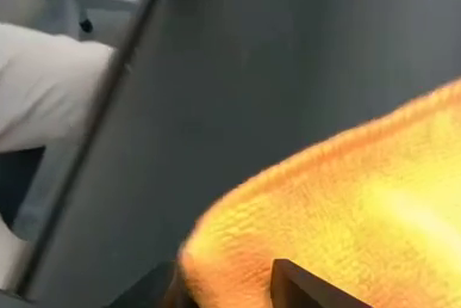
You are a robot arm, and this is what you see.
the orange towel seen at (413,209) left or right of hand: right
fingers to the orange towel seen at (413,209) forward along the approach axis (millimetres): 7
